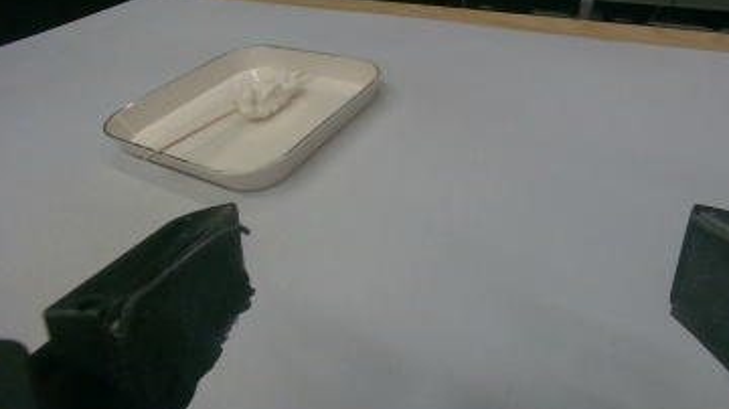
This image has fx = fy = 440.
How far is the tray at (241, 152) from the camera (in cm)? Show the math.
Physical span ≈ 15.7 cm
Edge pixels: (161, 164), (362, 59)
Span in pixels = sqrt((362 - 161)^2 + (164 - 59)^2) = 227 px
Distance from the camera = focal length * physical span / span in pixels = 440 * 15.7 / 227 = 30.4 cm
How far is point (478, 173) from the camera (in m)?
0.247
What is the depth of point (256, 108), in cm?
32.1
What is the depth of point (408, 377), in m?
0.160
